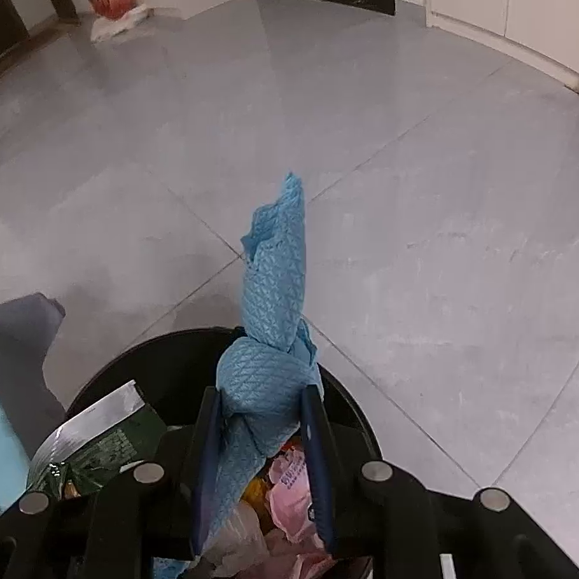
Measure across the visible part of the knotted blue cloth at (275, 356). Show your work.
True span ≈ 3.2 cm
Edges: (223, 354), (315, 358)
Apparent span = sqrt((315 - 223)^2 + (358 - 354)^2) = 92 px
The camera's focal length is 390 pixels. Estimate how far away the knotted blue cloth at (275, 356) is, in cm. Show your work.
Distance from the camera = focal length * true span / apparent span = 390 * 3.2 / 92 = 13.6 cm
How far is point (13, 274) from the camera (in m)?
0.902
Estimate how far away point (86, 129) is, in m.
1.207
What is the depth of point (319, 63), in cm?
110.1
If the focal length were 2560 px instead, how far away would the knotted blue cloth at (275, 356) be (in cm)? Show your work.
Distance from the camera = focal length * true span / apparent span = 2560 * 3.2 / 92 = 89.0 cm
